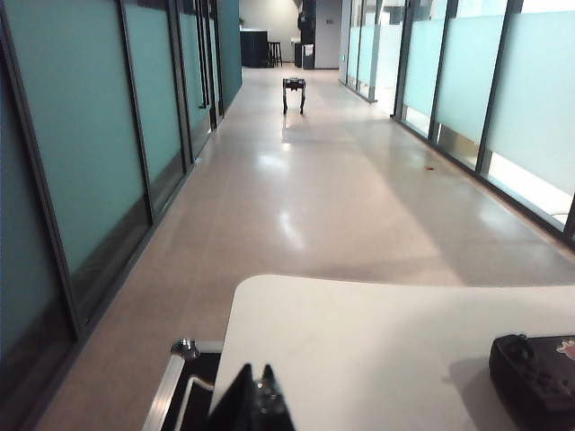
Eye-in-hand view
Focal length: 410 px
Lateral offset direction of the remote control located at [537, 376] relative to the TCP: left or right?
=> For the remote control located at [537, 376], it's right.
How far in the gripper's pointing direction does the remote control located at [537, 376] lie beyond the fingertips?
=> Something like 8.2 in.
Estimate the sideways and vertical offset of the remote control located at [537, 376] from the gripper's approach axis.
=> Move the gripper 9.5 in to the right and 9.7 in down.
